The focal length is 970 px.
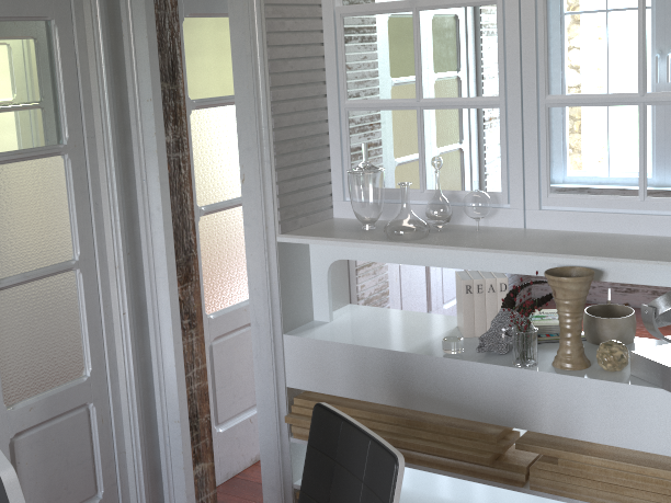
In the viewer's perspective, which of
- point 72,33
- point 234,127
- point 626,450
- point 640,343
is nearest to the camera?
point 626,450

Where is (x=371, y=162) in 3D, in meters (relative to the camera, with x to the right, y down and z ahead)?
(0.13, -0.31, 3.43)

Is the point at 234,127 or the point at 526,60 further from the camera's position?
the point at 234,127

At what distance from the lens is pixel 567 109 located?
9.86ft

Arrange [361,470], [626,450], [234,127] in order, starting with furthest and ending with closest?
1. [234,127]
2. [626,450]
3. [361,470]

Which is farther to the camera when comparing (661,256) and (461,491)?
(461,491)

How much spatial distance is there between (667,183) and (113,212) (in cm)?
187

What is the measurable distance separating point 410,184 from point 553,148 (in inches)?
18.1

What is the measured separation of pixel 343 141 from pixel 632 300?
3726 mm

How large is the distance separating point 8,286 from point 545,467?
1.80 metres

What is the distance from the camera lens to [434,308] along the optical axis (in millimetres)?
5781

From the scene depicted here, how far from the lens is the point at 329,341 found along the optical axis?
3240 mm

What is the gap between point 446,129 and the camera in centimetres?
324

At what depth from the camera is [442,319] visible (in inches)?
135

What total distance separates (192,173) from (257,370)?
922 mm

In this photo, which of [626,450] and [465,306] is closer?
[626,450]

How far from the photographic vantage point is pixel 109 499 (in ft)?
12.0

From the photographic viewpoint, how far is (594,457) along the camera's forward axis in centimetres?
281

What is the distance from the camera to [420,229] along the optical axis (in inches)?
120

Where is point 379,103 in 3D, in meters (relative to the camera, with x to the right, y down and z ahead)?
(0.15, -0.51, 3.33)

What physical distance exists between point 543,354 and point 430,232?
1.70 ft

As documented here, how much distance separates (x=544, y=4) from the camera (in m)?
2.95

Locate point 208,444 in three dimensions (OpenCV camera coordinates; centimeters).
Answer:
(-51, 78, 393)
